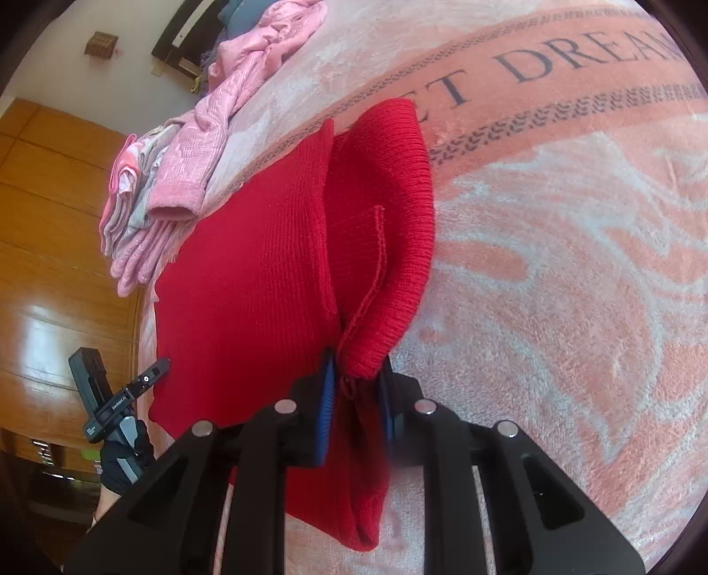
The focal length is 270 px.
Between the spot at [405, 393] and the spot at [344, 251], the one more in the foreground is the spot at [405, 393].
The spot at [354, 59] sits 216 mm from the camera.
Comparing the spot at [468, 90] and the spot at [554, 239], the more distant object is the spot at [468, 90].
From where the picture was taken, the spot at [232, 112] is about 428 mm away.
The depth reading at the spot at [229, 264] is 210 mm.
